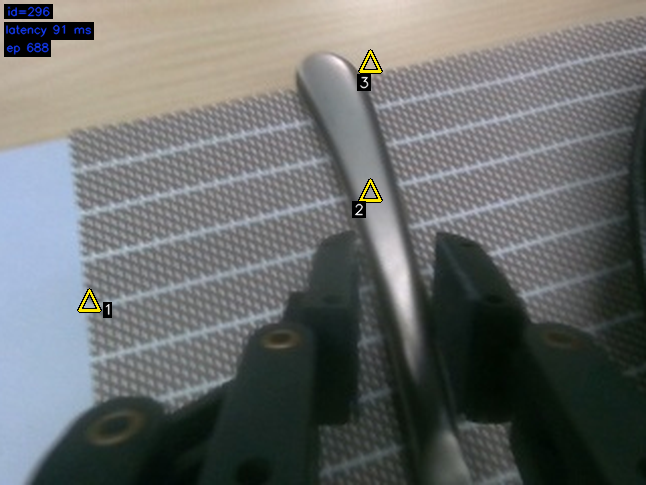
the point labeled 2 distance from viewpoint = 11.3cm
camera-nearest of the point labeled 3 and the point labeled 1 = The point labeled 1
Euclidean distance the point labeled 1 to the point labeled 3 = 10.2cm
